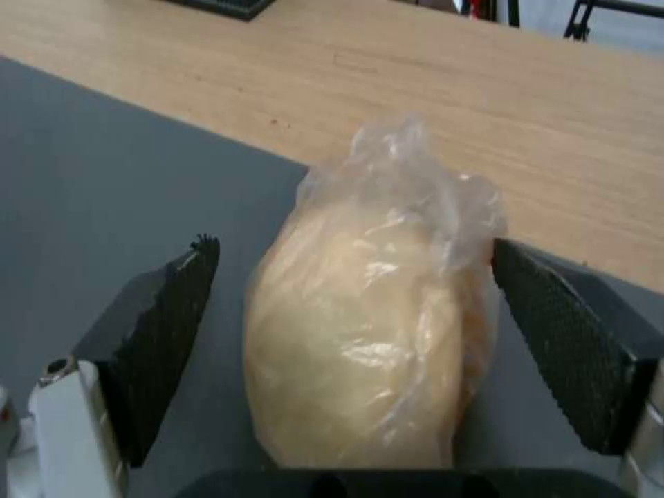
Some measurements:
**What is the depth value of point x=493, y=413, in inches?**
5.0 in

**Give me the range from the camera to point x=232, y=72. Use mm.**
264 mm

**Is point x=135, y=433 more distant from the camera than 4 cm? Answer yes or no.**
Yes

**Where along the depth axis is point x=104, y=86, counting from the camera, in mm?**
247 mm

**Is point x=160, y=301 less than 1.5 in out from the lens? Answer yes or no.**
No

